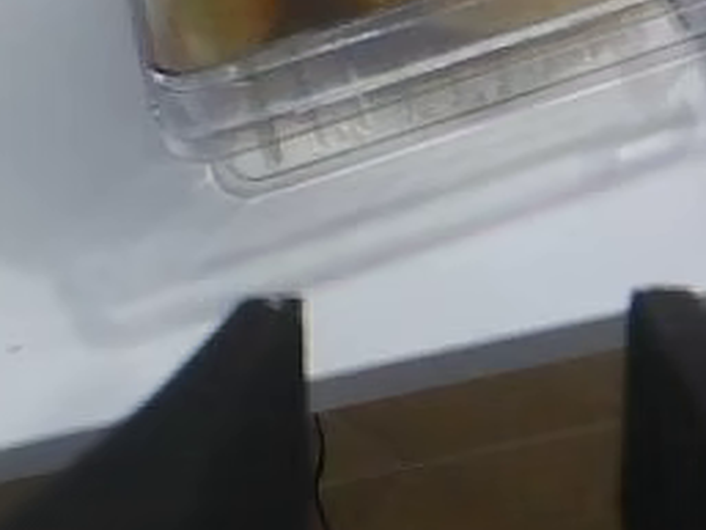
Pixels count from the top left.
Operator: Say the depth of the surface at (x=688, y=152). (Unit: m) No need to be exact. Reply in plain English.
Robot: From where the picture was taken, the surface at (x=688, y=152) is about 0.29 m away.
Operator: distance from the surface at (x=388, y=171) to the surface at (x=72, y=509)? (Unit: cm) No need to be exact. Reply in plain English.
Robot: The actual distance between the surface at (x=388, y=171) and the surface at (x=72, y=509) is close to 23 cm.
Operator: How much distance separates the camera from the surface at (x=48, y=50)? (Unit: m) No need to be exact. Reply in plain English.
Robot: The camera is separated from the surface at (x=48, y=50) by 0.34 m.
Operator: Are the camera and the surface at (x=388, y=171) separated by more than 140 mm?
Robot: yes
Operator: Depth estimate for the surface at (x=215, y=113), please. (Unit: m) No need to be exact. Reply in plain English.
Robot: The range from the camera to the surface at (x=215, y=113) is 0.26 m.
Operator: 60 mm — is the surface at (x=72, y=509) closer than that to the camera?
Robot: no
